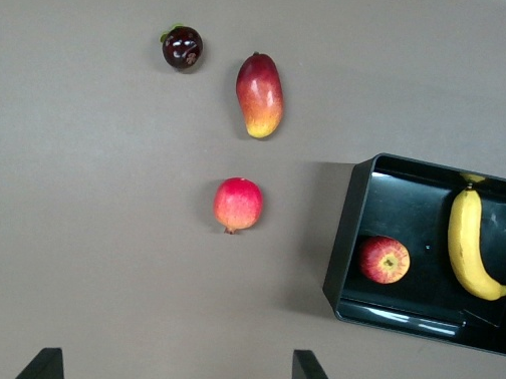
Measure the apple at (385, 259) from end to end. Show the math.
Real size ~ 7.2 cm
Edges: (358, 259), (409, 259)
Apparent size = 409 - 358 = 51 px
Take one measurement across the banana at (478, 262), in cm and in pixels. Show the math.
Real size ~ 16.9 cm
Edges: (453, 202), (494, 300)
Apparent size = sqrt((494 - 453)**2 + (300 - 202)**2) = 106 px
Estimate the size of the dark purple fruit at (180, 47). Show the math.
Real size ~ 5.9 cm
Edges: (166, 59), (198, 34)
Apparent size = sqrt((198 - 166)**2 + (59 - 34)**2) = 41 px
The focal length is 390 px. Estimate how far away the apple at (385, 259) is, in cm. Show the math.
Depth = focal length * real size / apparent size = 390 * 7.2 / 51 = 55.1 cm
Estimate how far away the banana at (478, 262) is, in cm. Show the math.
Depth = focal length * real size / apparent size = 390 * 16.9 / 106 = 62.2 cm
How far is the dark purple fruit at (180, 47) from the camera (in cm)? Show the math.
Depth = focal length * real size / apparent size = 390 * 5.9 / 41 = 56.1 cm
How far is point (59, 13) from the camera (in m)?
0.62
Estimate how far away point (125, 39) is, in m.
0.62
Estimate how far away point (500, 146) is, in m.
0.61
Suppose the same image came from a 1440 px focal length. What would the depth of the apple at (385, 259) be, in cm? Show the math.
Depth = focal length * real size / apparent size = 1440 * 7.2 / 51 = 203.3 cm
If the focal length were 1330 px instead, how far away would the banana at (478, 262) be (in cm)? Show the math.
Depth = focal length * real size / apparent size = 1330 * 16.9 / 106 = 212.0 cm
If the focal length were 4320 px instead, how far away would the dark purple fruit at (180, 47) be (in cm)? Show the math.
Depth = focal length * real size / apparent size = 4320 * 5.9 / 41 = 621.7 cm
